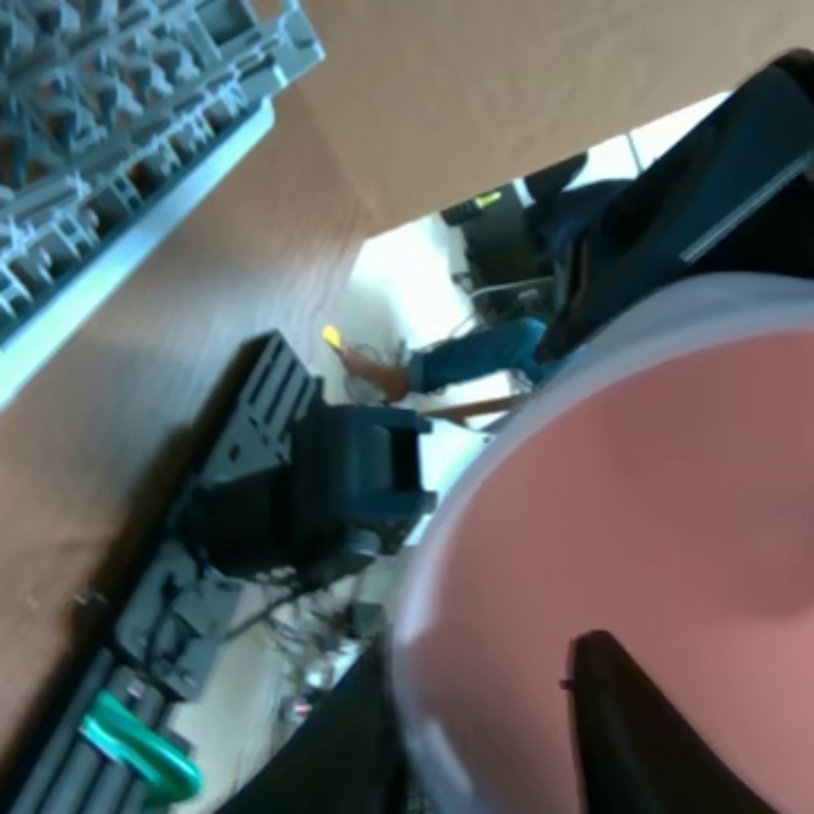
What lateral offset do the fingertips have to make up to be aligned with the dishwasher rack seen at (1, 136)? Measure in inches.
left 11 inches
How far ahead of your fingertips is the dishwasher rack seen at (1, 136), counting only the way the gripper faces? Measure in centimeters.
~35 centimeters
